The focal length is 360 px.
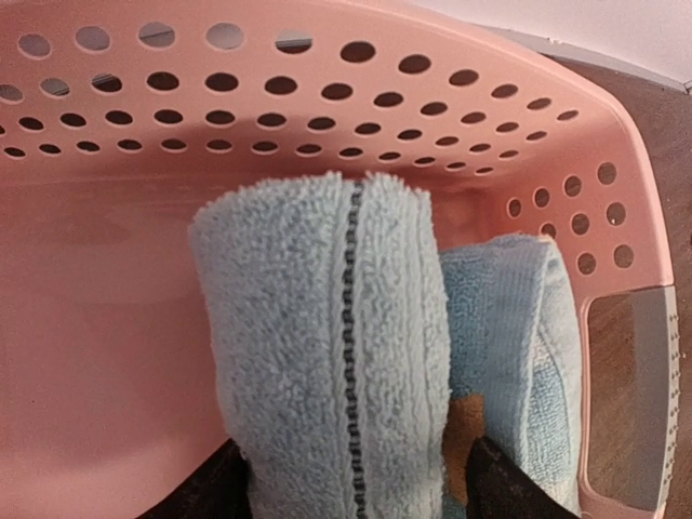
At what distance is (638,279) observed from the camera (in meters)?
0.091

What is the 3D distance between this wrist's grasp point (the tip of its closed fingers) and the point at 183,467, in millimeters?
64

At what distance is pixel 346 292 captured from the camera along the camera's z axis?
0.209ft

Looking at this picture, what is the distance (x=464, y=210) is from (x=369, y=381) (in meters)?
0.118

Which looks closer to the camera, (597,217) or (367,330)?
(367,330)

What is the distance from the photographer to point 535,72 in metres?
0.079

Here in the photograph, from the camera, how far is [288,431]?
63 mm

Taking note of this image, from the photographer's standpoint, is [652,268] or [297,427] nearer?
[297,427]

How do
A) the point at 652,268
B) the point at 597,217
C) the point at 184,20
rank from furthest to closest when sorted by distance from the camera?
1. the point at 597,217
2. the point at 652,268
3. the point at 184,20

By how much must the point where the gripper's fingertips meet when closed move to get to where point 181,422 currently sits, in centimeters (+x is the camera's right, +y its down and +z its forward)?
(-6.1, -0.1, 1.4)

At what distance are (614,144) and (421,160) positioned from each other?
0.231 feet

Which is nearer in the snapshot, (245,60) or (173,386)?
(245,60)

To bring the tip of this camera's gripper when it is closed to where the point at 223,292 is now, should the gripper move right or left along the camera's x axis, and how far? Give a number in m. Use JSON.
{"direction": "left", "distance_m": 0.026}

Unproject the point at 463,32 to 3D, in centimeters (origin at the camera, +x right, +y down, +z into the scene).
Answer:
(2.5, -5.5, 6.9)

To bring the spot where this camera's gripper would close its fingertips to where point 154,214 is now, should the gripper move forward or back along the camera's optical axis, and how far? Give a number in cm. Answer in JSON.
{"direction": "forward", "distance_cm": 2.1}

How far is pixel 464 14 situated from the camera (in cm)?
19.6

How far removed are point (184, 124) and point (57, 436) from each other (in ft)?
0.375

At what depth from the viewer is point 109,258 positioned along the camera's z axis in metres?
0.106

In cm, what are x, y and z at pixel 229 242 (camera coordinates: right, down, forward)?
(-2.3, -0.5, 6.4)

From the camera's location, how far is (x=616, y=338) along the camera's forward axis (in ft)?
0.648

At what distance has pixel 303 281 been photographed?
0.062 m

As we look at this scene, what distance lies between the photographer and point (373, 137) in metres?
0.112

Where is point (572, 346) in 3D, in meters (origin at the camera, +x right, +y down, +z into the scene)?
(0.062, 0.022, 0.089)

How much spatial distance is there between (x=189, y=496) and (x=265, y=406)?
2.9 centimetres

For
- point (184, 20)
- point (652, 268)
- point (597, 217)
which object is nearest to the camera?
point (184, 20)

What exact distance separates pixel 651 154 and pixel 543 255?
32.6 cm

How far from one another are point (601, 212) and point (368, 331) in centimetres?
9.6
